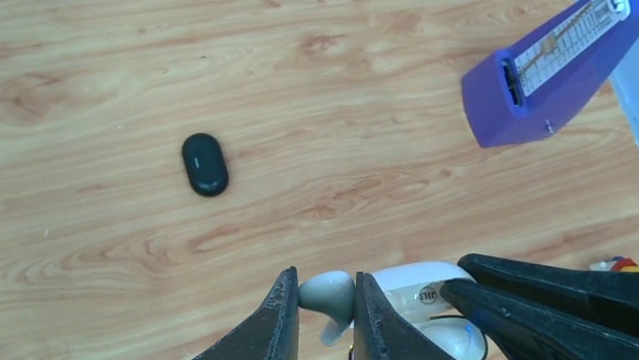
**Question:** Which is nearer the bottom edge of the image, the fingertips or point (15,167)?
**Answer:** the fingertips

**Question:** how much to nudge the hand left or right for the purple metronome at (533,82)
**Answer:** right: 20.2 cm

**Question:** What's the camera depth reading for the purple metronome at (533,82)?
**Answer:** around 47.1 cm

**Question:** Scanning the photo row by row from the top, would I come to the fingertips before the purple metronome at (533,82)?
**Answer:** no

